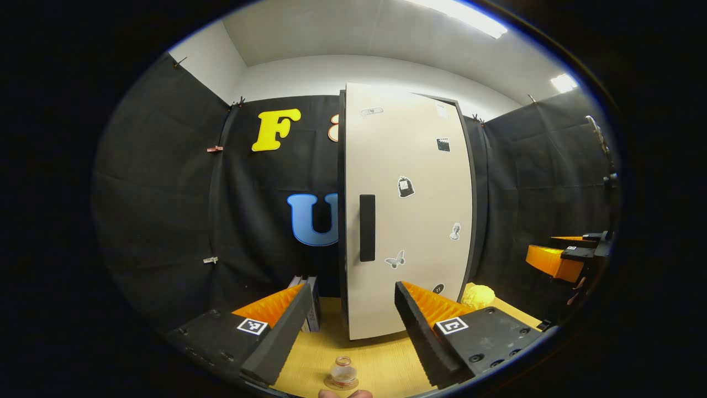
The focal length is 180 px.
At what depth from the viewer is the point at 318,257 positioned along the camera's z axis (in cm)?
85.2

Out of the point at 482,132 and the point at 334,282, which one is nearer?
the point at 334,282

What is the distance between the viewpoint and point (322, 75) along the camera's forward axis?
92.4 centimetres

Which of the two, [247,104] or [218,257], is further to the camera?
[247,104]

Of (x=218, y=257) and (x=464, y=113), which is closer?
(x=218, y=257)

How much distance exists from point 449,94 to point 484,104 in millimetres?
427

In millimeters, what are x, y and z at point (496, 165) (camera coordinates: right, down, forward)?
(1018, -287, 919)

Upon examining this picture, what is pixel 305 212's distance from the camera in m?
0.860

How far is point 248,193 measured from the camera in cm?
83.2

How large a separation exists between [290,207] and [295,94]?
0.818 meters

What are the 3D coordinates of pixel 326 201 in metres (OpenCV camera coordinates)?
(-0.130, 0.001, 0.870)

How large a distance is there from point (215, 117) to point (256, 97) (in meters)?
0.348

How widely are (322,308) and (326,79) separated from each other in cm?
154.8

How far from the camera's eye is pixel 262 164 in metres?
0.857

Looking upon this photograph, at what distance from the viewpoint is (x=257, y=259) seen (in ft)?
2.713

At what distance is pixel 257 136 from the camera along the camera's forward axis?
862 mm

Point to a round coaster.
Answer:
[332,385]

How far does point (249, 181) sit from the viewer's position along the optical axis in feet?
2.764
